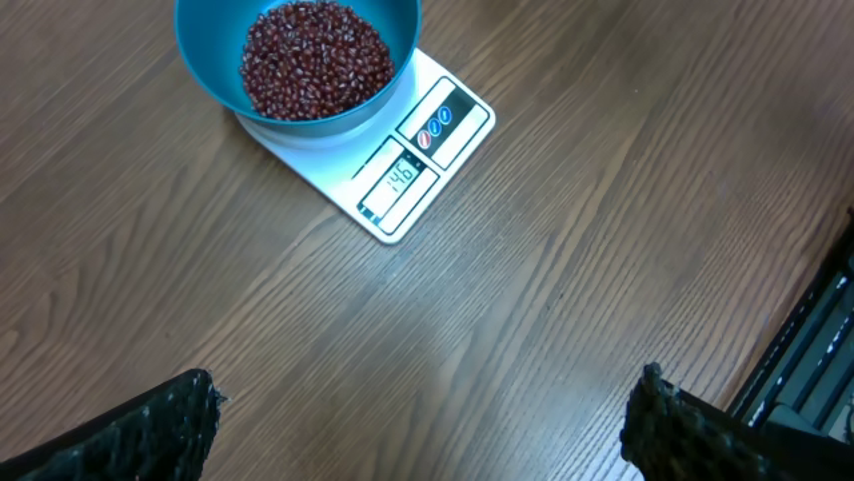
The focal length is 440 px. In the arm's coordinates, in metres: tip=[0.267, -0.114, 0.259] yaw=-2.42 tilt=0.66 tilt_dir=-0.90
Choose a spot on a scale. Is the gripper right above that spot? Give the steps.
Scale: at (380, 167)
Where the gripper would land: (414, 348)
Offset right in the image: about -0.030 m
Offset up in the image: about 0.148 m
Image right, in the arm's axes = (cos(yaw), sin(yaw)) = (cos(-2.42), sin(-2.42)) = (-0.751, -0.661)
Image up, in the arm's axes = (-sin(yaw), cos(yaw)) = (0.661, -0.751)
Move = offset right * image right + offset up * image up = -0.030 * (-0.751, -0.661) + 0.148 * (0.661, -0.751) = (0.120, -0.091) m
Target = tip + move = (0.267, -0.114) + (0.120, -0.091) = (0.387, -0.205) m
Length of the move = sqrt(0.120^2 + (-0.091)^2) = 0.151 m
Lined up (within 0.02 m)? 0.151 >= 0.02, so no
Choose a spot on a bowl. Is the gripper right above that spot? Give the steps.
Bowl: at (215, 22)
Where the gripper would land: (414, 348)
Offset right in the image: about -0.154 m
Offset up in the image: about 0.240 m
Image right, in the arm's axes = (cos(yaw), sin(yaw)) = (cos(-2.42), sin(-2.42)) = (-0.751, -0.661)
Image up, in the arm's axes = (-sin(yaw), cos(yaw)) = (0.661, -0.751)
Move = offset right * image right + offset up * image up = -0.154 * (-0.751, -0.661) + 0.240 * (0.661, -0.751) = (0.274, -0.078) m
Target = tip + move = (0.267, -0.114) + (0.274, -0.078) = (0.541, -0.192) m
Length of the move = sqrt(0.274^2 + (-0.078)^2) = 0.285 m
Lined up (within 0.02 m)? 0.285 >= 0.02, so no
